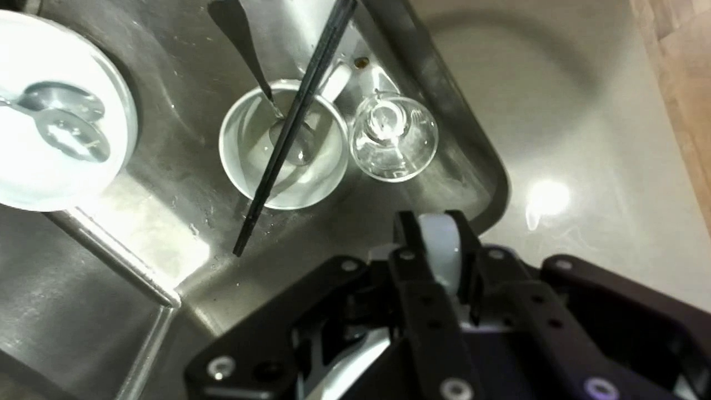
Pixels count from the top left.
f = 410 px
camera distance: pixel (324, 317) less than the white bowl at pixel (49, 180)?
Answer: yes
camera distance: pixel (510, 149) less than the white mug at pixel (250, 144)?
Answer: yes
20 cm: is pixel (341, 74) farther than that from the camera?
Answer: yes
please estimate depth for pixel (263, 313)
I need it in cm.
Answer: 10.0 cm from the camera.
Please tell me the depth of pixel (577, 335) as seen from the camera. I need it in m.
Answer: Around 0.084 m.
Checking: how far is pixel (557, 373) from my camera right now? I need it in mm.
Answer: Roughly 74 mm from the viewpoint.
